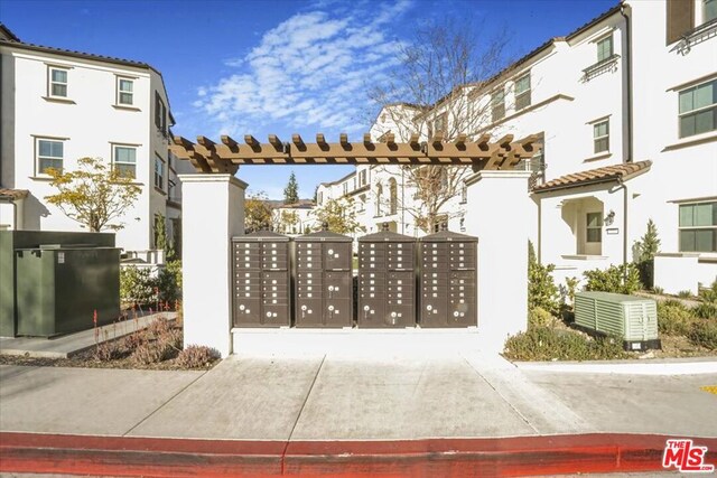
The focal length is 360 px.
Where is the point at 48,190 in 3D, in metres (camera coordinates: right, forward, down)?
(-12.52, 14.73, -1.95)

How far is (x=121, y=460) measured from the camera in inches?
125

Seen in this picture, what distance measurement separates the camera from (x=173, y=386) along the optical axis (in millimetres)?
4480

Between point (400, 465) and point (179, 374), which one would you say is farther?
point (179, 374)

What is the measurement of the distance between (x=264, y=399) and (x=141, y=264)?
7.04 m

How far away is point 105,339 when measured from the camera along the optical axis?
6.20 meters

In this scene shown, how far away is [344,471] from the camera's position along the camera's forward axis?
3111mm

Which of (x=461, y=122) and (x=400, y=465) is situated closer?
(x=400, y=465)

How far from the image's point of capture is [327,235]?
590 centimetres

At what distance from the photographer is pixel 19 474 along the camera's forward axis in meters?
3.16

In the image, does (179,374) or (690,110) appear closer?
(179,374)

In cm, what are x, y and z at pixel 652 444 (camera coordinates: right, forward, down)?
(265, 329, 186)

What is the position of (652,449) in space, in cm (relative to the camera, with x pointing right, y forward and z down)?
(262, 325, 188)

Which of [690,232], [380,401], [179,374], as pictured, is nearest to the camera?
[380,401]

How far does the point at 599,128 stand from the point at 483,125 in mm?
4345

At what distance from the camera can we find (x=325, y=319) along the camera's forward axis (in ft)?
19.0

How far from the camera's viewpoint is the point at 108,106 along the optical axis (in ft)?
51.5

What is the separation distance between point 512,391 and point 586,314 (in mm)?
2971

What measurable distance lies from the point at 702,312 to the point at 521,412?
6239 millimetres

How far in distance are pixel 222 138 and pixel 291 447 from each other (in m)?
4.28

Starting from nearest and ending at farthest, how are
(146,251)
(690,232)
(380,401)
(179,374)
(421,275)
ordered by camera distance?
1. (380,401)
2. (179,374)
3. (421,275)
4. (690,232)
5. (146,251)

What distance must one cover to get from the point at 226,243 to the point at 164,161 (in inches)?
623

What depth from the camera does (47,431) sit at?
11.3 ft
